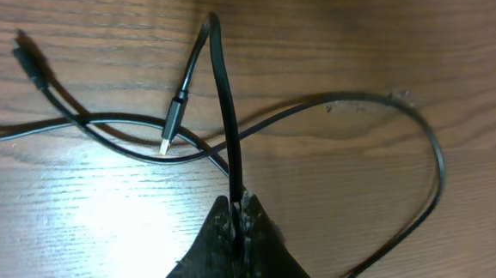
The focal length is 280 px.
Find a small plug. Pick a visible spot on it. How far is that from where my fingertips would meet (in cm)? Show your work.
Where the fingertips would meet: at (230, 224), depth ≈ 9.5 cm
Small plug: at (177, 106), depth ≈ 18.8 cm
Ahead = object depth - fingertip depth = 18.8 - 9.5 = 9.3 cm
Right of the fingertips ≈ -3.6 cm
Down from the fingertips ≈ -4.5 cm
Distance = √(ahead² + right² + down²) = √(9.3² + (-3.6)² + (-4.5)²) = 10.9 cm
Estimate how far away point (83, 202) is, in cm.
19.4
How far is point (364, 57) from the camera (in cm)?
21.2
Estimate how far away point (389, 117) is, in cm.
23.0
